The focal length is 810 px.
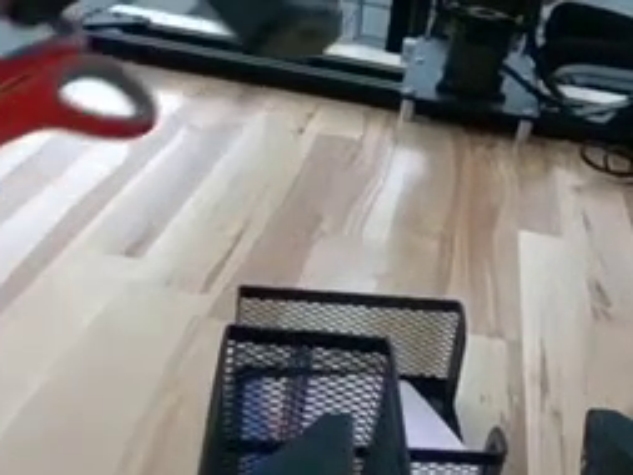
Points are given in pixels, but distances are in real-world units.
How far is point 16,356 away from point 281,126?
0.349m

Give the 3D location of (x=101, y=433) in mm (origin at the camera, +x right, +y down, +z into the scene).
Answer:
(-91, 84, 351)

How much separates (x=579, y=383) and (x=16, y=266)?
0.311 metres

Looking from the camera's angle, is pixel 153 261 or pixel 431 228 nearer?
pixel 153 261

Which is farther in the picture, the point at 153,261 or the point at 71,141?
the point at 71,141

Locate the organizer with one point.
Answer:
[341, 343]

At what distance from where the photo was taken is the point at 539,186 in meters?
0.639

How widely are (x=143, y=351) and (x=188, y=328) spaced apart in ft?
0.095

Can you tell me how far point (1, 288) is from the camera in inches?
17.39

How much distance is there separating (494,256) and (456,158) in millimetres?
160

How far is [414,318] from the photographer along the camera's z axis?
1.223ft

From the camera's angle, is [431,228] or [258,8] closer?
[258,8]

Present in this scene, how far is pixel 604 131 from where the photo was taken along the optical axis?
72.7 cm

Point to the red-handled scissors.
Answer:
(13,86)

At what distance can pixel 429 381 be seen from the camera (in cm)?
38.7

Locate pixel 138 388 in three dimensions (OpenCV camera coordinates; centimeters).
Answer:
(-8.1, 7.0, 38.0)

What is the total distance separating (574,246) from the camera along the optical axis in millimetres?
551

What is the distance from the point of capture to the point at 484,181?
63.2 cm

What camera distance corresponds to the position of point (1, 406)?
1.190 feet
